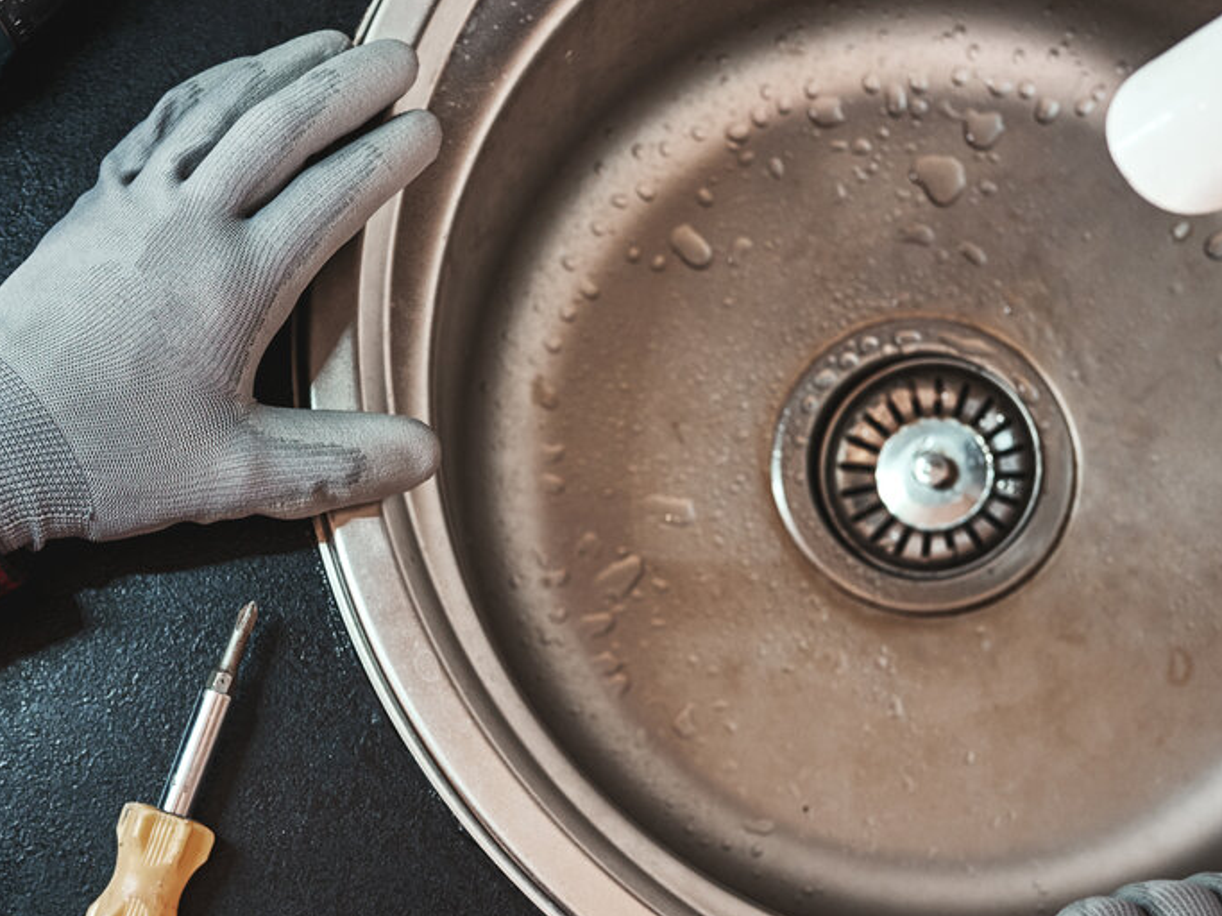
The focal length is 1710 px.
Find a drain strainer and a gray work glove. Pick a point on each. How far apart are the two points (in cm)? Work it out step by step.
Drain strainer: pixel (922, 466), depth ≈ 68.5 cm
Gray work glove: pixel (186, 312), depth ≈ 55.4 cm
Offset across the image ≈ 27.9 cm
Depth offset = 68.5 − 55.4 = 13.1 cm
Distance = √(offset across the image² + depth offset²) = √(27.9² + 13.1²) = 30.8 cm
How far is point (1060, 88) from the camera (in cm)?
70.5
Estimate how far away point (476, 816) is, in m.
0.547
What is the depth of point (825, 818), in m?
0.659
